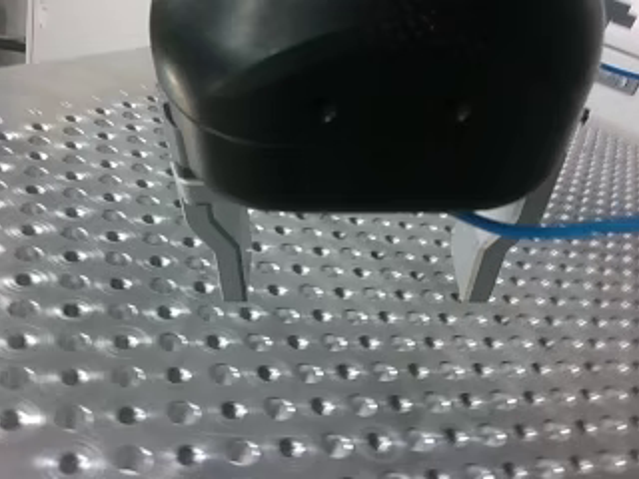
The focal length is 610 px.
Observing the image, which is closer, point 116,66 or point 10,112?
point 10,112

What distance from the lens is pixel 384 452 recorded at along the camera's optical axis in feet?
0.583

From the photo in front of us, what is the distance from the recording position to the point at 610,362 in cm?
25.9

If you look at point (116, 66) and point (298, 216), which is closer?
point (298, 216)

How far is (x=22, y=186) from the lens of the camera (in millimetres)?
234

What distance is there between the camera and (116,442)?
0.501 feet

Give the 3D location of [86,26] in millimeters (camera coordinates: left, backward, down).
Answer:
(561, -1479, -513)

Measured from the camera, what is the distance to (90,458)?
0.483ft

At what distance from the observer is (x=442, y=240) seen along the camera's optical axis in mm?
305

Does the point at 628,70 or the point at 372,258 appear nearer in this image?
the point at 372,258

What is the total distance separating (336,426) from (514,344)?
0.102 metres

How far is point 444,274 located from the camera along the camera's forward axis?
0.277 metres

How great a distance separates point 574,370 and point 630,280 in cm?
11.2

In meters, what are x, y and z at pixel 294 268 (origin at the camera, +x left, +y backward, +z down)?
(0.010, -0.247, 0.012)

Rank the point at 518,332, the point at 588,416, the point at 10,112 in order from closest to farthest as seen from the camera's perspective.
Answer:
the point at 588,416 → the point at 518,332 → the point at 10,112

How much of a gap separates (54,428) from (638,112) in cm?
111.0

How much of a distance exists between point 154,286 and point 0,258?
49 millimetres

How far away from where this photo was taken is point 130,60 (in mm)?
386

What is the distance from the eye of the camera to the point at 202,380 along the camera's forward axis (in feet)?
0.588

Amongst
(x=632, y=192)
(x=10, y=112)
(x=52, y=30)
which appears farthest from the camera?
(x=52, y=30)

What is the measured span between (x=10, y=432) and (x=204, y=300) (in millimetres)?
78

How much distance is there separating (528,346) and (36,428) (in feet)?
0.612

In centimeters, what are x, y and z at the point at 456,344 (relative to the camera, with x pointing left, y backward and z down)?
(-5.4, -23.9, 4.1)
